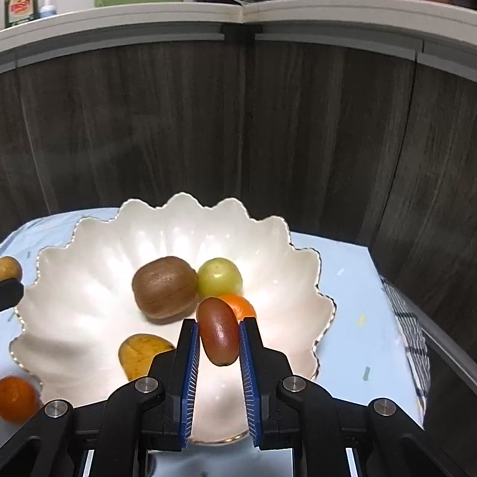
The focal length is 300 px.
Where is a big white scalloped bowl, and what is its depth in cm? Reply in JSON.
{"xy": [77, 313], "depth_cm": 28.4}
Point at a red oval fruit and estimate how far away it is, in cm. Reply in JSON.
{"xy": [217, 325], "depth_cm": 11.7}
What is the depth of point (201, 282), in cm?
29.0
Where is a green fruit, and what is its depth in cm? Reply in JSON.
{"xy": [217, 276], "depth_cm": 28.7}
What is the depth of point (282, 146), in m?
0.537
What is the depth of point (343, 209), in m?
0.447
